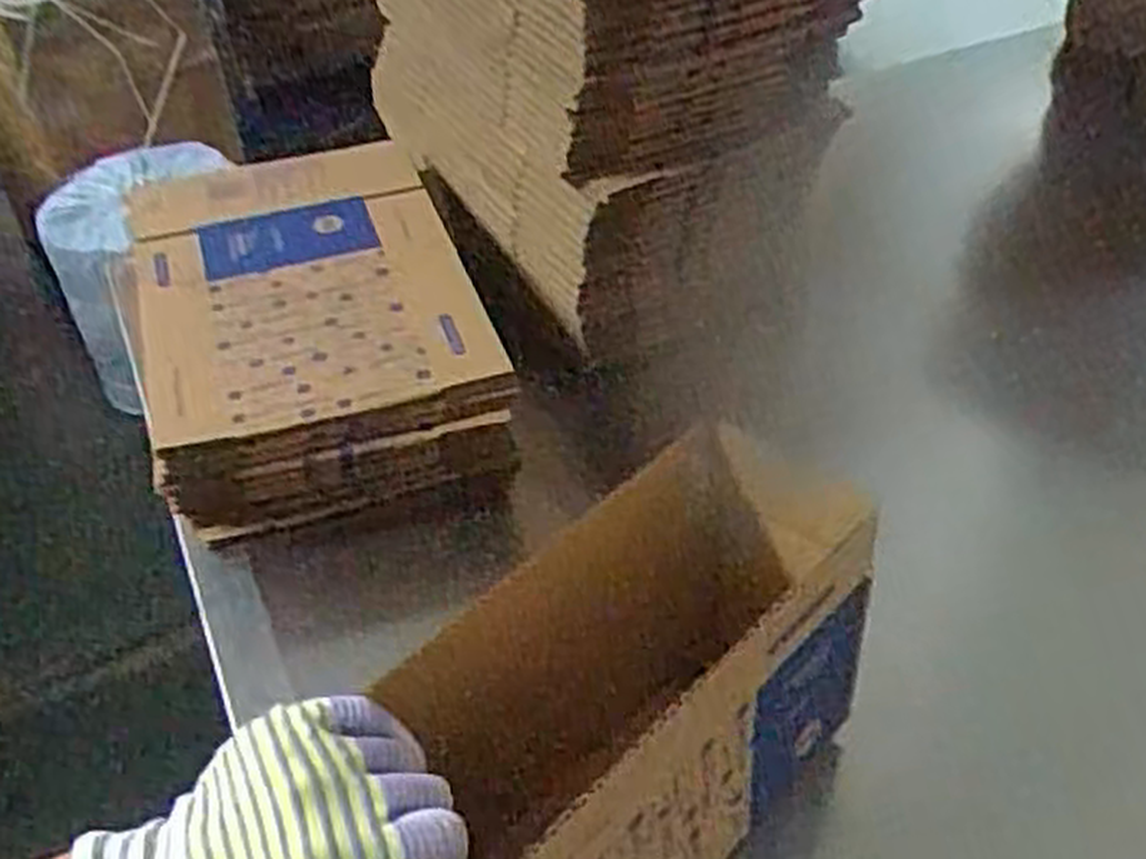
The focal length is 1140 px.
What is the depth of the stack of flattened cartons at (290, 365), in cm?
79.3
